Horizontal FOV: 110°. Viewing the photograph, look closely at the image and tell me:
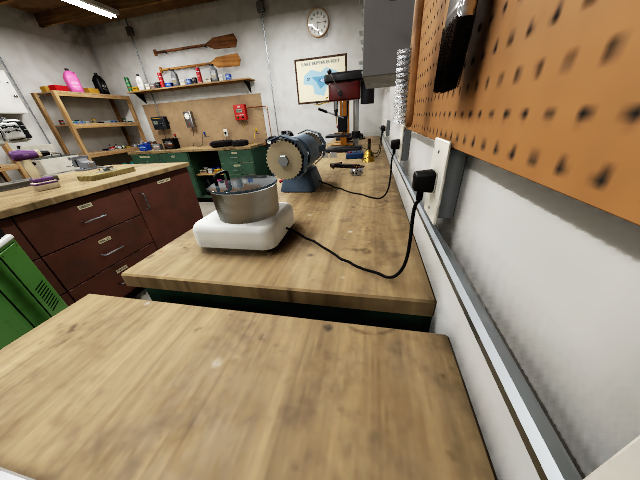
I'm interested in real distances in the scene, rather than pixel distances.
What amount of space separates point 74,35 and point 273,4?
3239 mm

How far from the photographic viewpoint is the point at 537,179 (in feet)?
0.463

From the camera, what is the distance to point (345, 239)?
0.617 m

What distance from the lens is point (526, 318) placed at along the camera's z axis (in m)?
0.177

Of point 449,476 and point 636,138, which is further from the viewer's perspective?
point 449,476

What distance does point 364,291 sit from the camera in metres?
0.430

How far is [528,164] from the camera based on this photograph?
5.90 inches

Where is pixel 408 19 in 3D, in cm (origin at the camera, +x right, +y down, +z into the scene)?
(24.4, -60.8, 62.4)

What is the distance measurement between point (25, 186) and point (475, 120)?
264.4 centimetres

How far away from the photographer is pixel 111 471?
0.224m

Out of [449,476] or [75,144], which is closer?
[449,476]

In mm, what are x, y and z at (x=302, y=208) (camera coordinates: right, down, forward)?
(-66, -119, 853)

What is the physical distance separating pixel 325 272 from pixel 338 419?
10.72 inches

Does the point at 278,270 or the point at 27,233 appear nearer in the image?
the point at 278,270

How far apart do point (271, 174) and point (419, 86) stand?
385.4 centimetres

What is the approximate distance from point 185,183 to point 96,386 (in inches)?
90.60

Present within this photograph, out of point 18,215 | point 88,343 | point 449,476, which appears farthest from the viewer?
point 18,215

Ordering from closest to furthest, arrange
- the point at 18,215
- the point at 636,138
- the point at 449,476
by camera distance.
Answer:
the point at 636,138 < the point at 449,476 < the point at 18,215

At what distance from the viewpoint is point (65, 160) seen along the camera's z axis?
121.26 inches

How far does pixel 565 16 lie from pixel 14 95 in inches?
200.27

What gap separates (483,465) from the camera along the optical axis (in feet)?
0.693

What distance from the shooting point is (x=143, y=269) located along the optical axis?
1.799ft

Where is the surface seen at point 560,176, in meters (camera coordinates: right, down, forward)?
(0.132, -0.035, 0.124)
